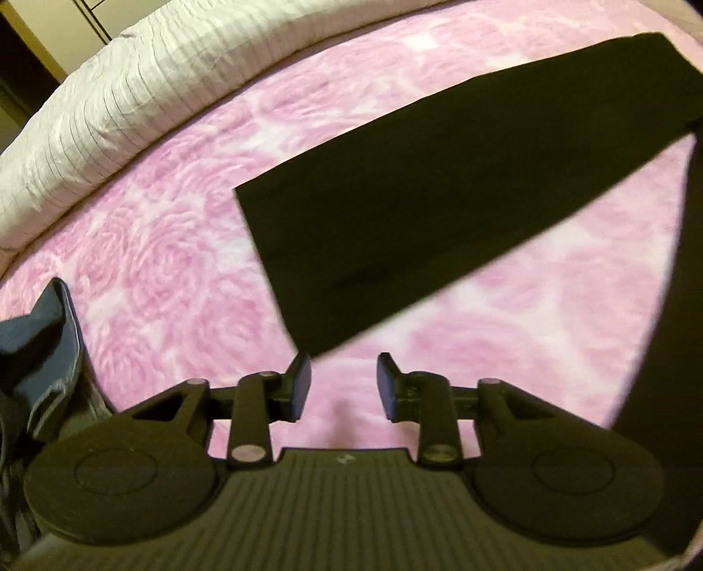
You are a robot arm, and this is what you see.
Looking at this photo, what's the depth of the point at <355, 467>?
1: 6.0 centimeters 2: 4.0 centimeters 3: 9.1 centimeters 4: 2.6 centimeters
1
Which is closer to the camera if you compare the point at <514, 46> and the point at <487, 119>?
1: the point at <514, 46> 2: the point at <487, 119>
2
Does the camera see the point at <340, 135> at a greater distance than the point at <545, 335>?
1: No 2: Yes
2
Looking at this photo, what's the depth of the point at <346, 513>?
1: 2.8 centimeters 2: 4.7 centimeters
2
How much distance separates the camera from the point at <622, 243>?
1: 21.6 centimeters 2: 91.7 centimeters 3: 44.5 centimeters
1
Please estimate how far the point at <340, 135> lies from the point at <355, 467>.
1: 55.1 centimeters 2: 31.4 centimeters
2
